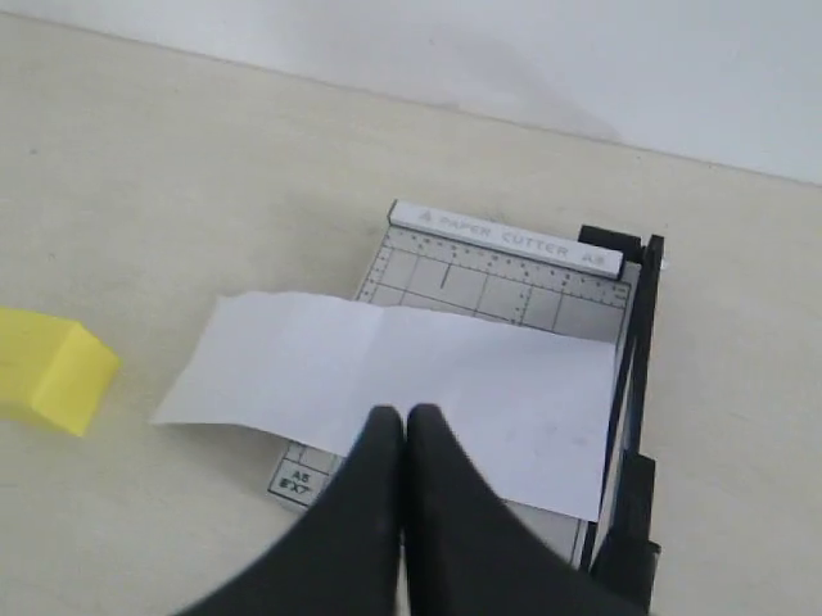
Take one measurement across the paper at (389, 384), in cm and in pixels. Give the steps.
True size ≈ 29.2 cm
Edge pixels: (199, 342), (605, 433)
Size in pixels = √((605 - 199)² + (433 - 342)²) = 416 px
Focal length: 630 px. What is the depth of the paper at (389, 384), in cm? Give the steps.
Distance from the camera = focal length × true size / size in pixels = 630 × 29.2 / 416 = 44.2 cm
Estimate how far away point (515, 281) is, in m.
0.430
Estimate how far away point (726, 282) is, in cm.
45.3
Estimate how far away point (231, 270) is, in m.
0.508
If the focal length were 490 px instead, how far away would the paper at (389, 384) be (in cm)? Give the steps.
Distance from the camera = focal length × true size / size in pixels = 490 × 29.2 / 416 = 34.4 cm
